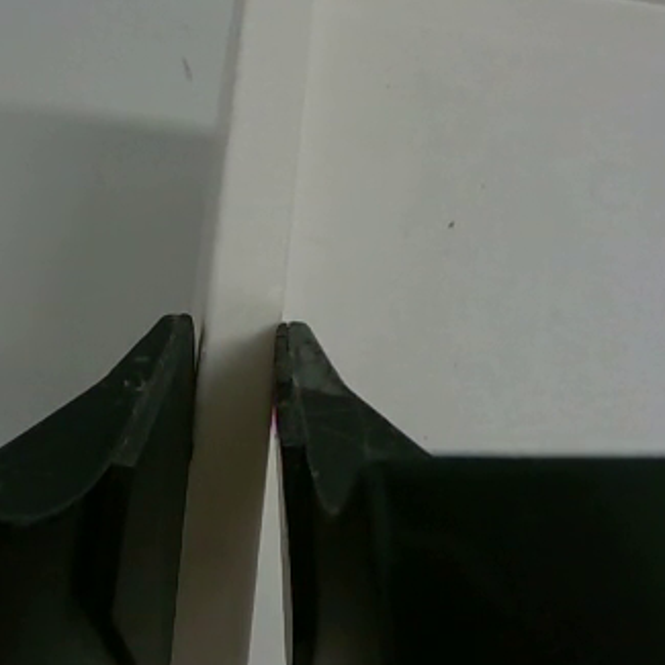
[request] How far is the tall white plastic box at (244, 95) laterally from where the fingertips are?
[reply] 0.2 cm to the right
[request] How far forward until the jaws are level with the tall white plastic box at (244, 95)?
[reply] 4.6 cm
